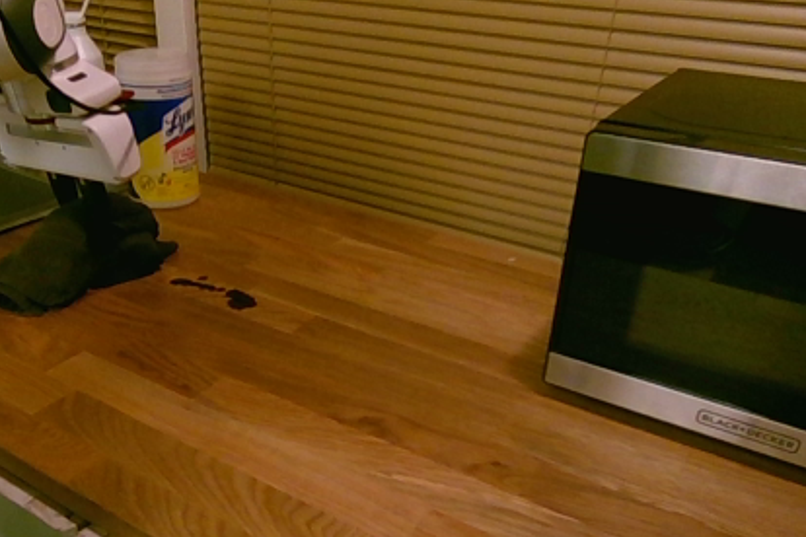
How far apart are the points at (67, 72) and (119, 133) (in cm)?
7.9
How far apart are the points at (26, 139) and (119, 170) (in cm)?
14.4
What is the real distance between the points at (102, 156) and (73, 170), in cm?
6.0
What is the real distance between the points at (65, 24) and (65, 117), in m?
0.091
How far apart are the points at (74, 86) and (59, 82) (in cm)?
1.7
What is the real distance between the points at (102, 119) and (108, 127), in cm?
0.9
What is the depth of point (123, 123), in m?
0.794
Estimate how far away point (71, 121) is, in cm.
78.4
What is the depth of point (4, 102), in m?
0.857
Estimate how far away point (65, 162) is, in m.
0.844
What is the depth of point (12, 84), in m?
0.777
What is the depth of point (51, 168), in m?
0.865
